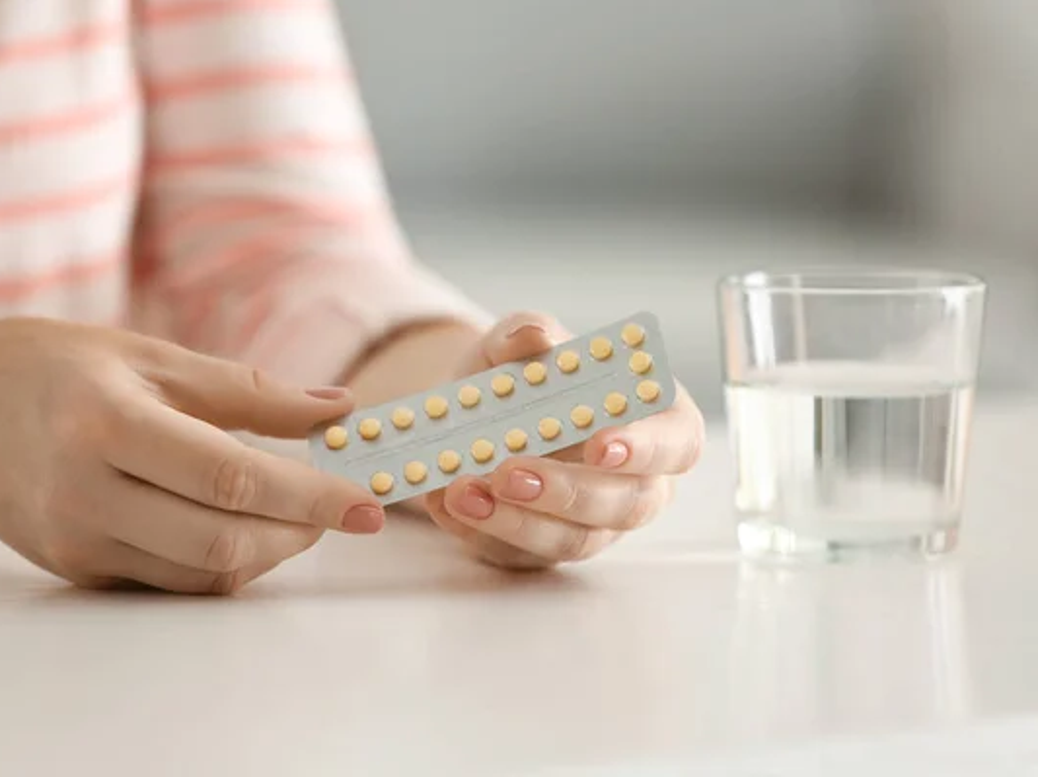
the glass of water at (850, 407) to the blister pack at (501, 413) dist (cm)	11.2
the glass of water at (850, 407) depth estimate (cm)	77.8
the blister pack at (501, 413) vs the surface at (277, 205) closest	blister pack at (501, 413)
